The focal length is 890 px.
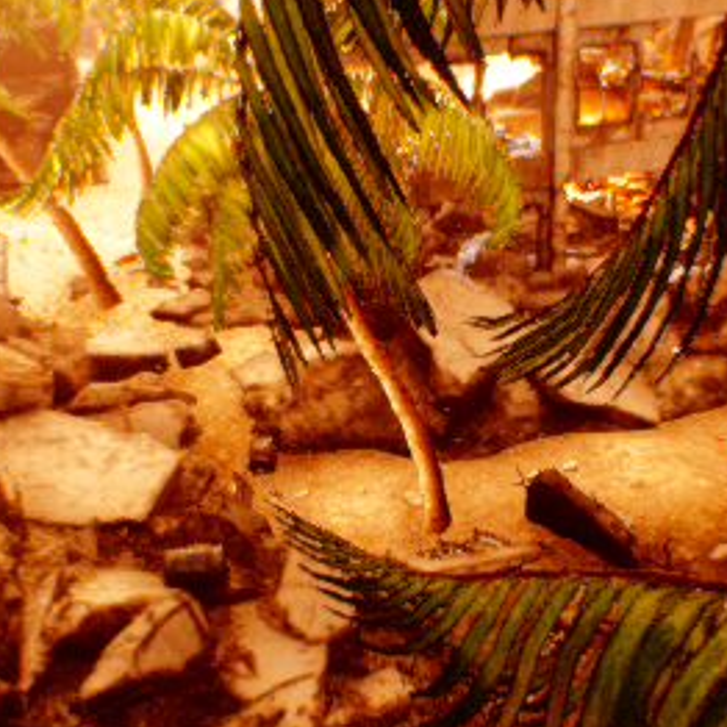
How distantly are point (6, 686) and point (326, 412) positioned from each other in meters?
8.44

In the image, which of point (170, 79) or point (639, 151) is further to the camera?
point (639, 151)

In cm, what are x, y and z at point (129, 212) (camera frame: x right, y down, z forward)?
(-869, -553, 3425)

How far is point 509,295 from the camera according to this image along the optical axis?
18.8 meters

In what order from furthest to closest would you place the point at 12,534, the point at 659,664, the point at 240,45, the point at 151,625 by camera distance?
the point at 12,534
the point at 151,625
the point at 240,45
the point at 659,664

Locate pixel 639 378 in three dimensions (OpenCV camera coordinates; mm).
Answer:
(5448, 343, 17201)

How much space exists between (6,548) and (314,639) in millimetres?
4749

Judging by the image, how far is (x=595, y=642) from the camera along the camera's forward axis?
11776mm

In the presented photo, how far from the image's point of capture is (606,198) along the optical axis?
2510cm

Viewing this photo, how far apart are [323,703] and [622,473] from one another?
21.8 ft

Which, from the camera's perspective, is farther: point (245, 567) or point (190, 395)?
point (190, 395)

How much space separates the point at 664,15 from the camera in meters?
18.1

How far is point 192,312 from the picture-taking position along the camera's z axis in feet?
70.8

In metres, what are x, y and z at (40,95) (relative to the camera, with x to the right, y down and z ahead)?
(-13.36, -10.98, 38.67)

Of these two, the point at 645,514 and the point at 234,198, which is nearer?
the point at 234,198

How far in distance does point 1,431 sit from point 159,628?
664 cm

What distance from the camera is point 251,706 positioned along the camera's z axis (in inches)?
426

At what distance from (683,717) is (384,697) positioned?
10229mm

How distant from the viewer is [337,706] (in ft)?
35.8

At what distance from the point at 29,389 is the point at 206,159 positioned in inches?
299

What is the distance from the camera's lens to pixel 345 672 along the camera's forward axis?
1145cm

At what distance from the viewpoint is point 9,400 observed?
16.0 meters

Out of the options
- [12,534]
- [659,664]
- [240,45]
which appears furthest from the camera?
[12,534]
